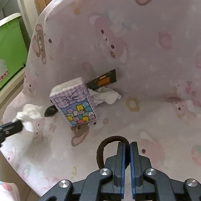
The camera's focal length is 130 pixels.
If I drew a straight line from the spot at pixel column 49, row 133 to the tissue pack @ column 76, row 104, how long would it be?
3.6 inches
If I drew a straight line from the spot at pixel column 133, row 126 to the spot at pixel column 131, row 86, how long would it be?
2.8 inches
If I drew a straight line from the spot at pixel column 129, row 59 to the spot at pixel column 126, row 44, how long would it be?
1.0 inches
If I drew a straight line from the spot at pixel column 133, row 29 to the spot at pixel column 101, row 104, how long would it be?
5.6 inches
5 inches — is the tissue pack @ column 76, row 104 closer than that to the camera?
No.
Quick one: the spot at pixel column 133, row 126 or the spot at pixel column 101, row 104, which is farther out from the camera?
It's the spot at pixel column 101, row 104.
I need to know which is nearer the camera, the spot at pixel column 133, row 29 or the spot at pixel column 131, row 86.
The spot at pixel column 133, row 29, by the look of it.
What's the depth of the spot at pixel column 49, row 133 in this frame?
I'd say 9.1 inches.
